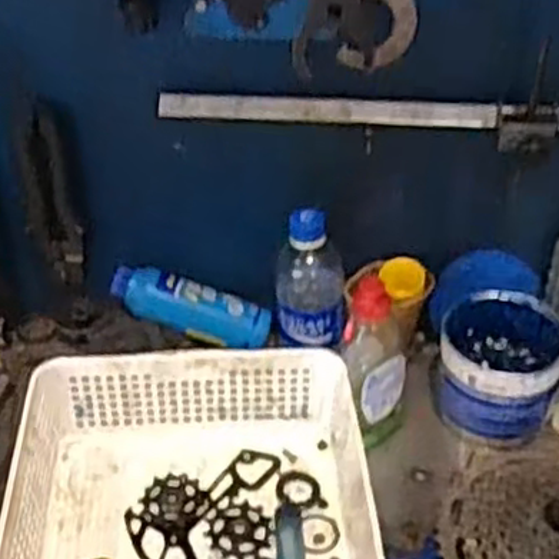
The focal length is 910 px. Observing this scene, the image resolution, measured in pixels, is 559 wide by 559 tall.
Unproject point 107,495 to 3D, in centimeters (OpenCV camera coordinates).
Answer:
(-13.4, 16.9, 71.2)

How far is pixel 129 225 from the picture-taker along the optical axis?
83.3cm

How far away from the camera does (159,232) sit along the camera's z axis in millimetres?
835

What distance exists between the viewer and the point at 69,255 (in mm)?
855

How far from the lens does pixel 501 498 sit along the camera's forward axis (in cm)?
70.2

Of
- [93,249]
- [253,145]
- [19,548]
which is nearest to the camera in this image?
[19,548]

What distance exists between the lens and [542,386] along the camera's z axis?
0.743 metres

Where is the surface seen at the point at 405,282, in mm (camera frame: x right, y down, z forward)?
(113, 2, 826)

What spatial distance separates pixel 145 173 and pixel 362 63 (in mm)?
216

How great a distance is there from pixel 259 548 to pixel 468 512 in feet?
0.524

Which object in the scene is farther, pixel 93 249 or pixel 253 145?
pixel 93 249

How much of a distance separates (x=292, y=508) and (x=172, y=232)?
279mm

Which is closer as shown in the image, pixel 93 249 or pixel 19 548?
pixel 19 548

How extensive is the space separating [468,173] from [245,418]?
29.3 centimetres

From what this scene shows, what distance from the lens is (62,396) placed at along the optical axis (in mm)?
722

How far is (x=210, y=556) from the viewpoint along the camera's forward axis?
67.1cm

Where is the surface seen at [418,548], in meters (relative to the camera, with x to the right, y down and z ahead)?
(0.104, 0.202, 0.701)

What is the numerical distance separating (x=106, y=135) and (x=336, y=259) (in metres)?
0.230

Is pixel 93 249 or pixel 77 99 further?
pixel 93 249

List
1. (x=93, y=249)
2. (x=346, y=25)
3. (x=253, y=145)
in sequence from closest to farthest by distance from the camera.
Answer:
(x=346, y=25) < (x=253, y=145) < (x=93, y=249)

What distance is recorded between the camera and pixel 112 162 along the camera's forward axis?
79.4 cm

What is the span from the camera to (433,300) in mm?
836

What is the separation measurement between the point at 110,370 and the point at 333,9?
1.078 ft
